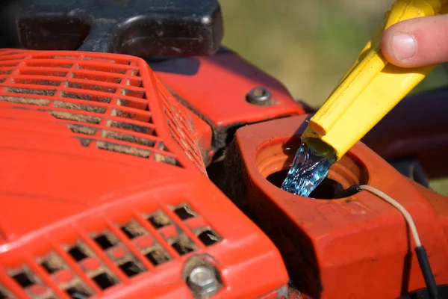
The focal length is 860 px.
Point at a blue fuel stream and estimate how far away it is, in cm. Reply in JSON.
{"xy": [307, 170], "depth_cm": 34.8}
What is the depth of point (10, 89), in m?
0.338
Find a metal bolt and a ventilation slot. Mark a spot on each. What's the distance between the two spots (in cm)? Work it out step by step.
Metal bolt: pixel (203, 281), depth ≈ 27.8 cm
Ventilation slot: pixel (123, 149), depth ≈ 30.4 cm
Gap across the image ≈ 5.2 cm
Depth gap = 30.4 − 27.8 = 2.6 cm
Distance = √(gap across the image² + depth gap²) = √(5.2² + 2.6²) = 5.8 cm
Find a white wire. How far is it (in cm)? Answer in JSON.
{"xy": [399, 208], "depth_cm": 31.7}
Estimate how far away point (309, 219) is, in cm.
31.0
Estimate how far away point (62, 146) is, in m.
0.301
